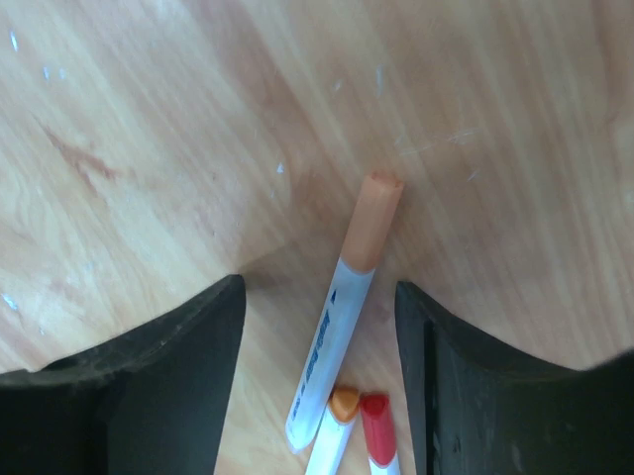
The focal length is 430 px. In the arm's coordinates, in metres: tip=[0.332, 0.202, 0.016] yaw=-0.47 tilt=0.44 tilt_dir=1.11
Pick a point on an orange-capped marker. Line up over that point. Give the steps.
Orange-capped marker: pixel (361, 248)
Where the gripper would land: (318, 283)
Gap right in the image ~ 0.014 m
Gap up in the image ~ 0.016 m
Image right, in the arm's axes = (cos(yaw), sin(yaw)) = (cos(-0.47), sin(-0.47)) = (0.892, -0.453)
Image up, in the arm's axes = (-sin(yaw), cos(yaw)) = (0.453, 0.892)
Move = gap right * image right + gap up * image up = 0.014 * (0.892, -0.453) + 0.016 * (0.453, 0.892) = (0.020, 0.008) m
New position = tip + move = (0.332, 0.202) + (0.020, 0.008) = (0.352, 0.210) m
Length of the move = sqrt(0.020**2 + 0.008**2) = 0.022 m
Lined up to begin with (within 0.02 m)? 0.022 >= 0.02, so no
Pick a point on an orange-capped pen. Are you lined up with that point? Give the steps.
Orange-capped pen: pixel (348, 287)
Where the gripper would land: (318, 283)
Gap right in the image ~ 0.010 m
Gap up in the image ~ 0.003 m
Image right, in the arm's axes = (cos(yaw), sin(yaw)) = (cos(-0.47), sin(-0.47)) = (0.892, -0.453)
Image up, in the arm's axes = (-sin(yaw), cos(yaw)) = (0.453, 0.892)
Move = gap right * image right + gap up * image up = 0.010 * (0.892, -0.453) + 0.003 * (0.453, 0.892) = (0.010, -0.002) m
New position = tip + move = (0.332, 0.202) + (0.010, -0.002) = (0.342, 0.200) m
Length of the move = sqrt(0.010**2 + (-0.002)**2) = 0.010 m
Lined up (within 0.02 m)? 0.010 < 0.02, so yes
